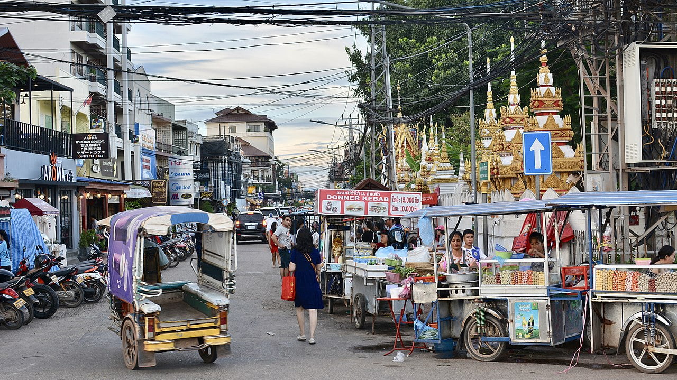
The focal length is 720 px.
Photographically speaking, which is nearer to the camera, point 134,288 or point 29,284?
point 134,288

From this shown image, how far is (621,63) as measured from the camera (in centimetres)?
1399

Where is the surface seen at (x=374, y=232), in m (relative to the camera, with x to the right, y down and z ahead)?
(0.98, 1.14, 19.33)

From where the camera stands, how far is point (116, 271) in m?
9.95

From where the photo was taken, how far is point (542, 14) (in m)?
14.1

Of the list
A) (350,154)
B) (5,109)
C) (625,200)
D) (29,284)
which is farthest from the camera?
(350,154)

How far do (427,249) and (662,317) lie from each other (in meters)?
5.21

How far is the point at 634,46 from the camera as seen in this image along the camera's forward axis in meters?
13.2

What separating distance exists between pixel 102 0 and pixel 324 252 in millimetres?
28786

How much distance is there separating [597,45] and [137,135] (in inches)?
1370

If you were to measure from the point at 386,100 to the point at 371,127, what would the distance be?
5507 mm

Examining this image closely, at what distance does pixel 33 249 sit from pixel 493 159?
12.4m

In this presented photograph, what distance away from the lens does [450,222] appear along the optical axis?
1093 inches

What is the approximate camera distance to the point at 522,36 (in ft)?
124

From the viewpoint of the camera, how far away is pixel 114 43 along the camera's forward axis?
130ft

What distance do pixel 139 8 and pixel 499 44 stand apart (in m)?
36.3

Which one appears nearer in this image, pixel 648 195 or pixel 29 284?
pixel 648 195

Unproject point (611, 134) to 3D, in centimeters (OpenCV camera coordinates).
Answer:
(549, -112, 1441)

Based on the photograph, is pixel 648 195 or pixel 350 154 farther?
pixel 350 154

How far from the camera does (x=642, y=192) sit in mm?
9086

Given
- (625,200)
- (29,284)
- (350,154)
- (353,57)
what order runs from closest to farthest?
1. (625,200)
2. (29,284)
3. (353,57)
4. (350,154)

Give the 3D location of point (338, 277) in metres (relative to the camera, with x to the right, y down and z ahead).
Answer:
(0.01, 1.77, 14.57)

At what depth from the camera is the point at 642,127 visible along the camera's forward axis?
13.4 m
